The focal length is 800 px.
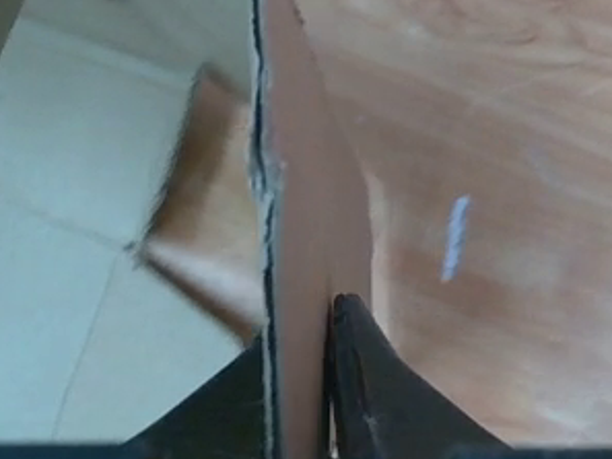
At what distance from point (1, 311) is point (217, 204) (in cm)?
8.1

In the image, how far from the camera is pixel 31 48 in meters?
0.275

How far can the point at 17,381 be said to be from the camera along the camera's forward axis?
0.878 ft

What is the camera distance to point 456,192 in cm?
24.4

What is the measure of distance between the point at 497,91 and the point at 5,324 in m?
0.177

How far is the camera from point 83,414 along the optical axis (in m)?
0.264

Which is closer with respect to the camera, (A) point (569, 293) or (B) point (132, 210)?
(A) point (569, 293)

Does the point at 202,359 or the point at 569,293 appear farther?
the point at 202,359

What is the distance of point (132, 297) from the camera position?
0.862 ft

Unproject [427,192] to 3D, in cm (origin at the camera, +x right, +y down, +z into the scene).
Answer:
(3.8, -1.2, 24.6)

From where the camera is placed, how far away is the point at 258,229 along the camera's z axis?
0.257m

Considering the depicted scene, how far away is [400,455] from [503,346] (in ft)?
0.553

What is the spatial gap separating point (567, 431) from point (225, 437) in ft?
0.572

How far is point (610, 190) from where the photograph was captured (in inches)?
9.23

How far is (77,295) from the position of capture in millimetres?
266

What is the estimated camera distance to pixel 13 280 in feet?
0.885

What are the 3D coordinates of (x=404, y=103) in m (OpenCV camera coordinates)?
(0.031, -0.040, 0.251)

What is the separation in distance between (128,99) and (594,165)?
150 millimetres

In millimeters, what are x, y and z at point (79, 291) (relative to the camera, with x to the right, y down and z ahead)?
(-74, 20, 266)

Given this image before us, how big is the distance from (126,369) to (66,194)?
0.201 feet
